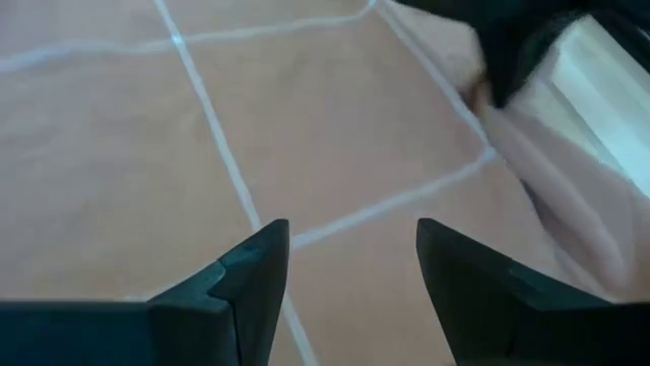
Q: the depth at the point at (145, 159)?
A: 18.9 cm
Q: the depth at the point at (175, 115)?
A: 20.8 cm
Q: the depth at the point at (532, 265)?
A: 20.4 cm
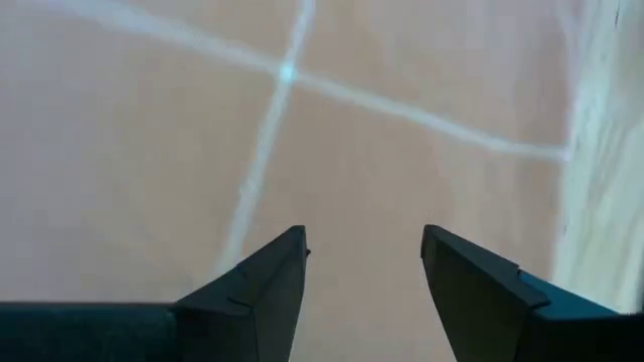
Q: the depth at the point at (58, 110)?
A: 15.4 cm
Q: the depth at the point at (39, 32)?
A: 15.4 cm
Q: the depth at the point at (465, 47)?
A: 19.9 cm
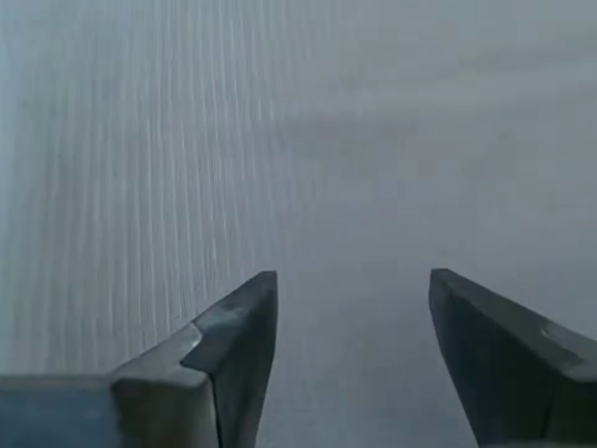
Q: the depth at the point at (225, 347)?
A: 6.5 cm
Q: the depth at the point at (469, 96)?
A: 14.9 cm
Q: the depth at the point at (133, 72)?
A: 16.7 cm
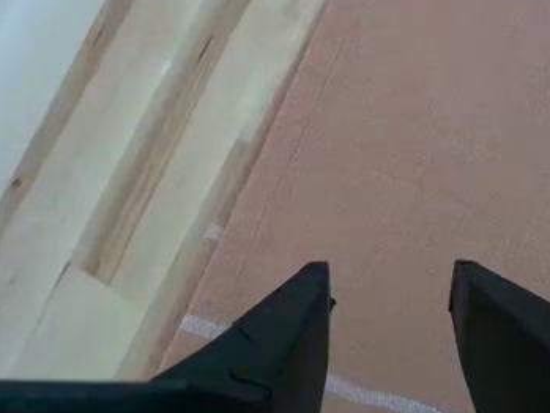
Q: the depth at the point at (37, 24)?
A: 24.8 cm
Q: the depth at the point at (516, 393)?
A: 7.1 cm
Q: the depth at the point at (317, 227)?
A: 20.5 cm
